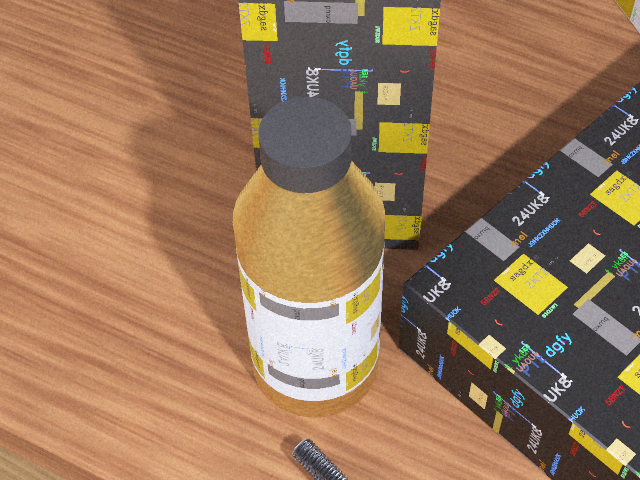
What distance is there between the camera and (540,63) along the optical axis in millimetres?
584

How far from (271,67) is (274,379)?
0.12 metres

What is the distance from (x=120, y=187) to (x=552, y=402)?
23.7cm

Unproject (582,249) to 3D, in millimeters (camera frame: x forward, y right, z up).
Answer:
(453, 105, -4)

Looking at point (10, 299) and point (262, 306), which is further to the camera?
point (10, 299)

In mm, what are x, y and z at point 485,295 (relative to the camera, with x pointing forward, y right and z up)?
(441, 64, -22)

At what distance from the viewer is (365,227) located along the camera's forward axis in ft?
1.27

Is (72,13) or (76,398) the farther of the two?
(72,13)

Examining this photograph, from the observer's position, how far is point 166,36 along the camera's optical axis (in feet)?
1.97

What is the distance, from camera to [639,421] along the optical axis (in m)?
0.41

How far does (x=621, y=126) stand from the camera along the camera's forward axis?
1.606 feet

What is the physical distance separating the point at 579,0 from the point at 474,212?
15.7 cm

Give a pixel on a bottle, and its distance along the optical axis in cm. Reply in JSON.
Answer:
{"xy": [311, 262], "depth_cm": 38.2}

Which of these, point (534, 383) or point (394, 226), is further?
point (394, 226)

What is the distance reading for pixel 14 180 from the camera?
0.55m

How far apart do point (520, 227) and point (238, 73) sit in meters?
0.19

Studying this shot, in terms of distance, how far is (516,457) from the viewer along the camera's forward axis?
458 mm

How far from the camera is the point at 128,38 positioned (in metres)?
0.60
